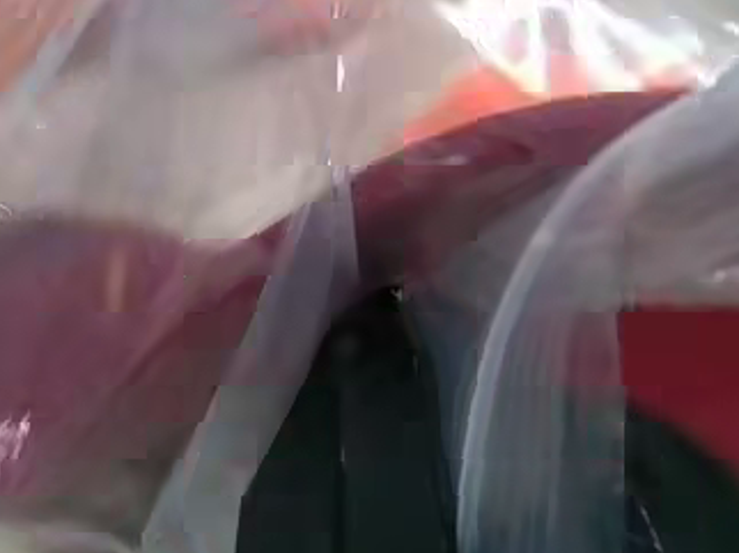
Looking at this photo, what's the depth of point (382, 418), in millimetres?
68 mm
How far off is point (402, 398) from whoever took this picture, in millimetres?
70 mm
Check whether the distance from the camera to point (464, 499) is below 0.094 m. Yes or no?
yes
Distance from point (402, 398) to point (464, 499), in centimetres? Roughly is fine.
1 cm
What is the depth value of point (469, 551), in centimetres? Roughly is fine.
6 cm
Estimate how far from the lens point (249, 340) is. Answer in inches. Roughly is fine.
3 in
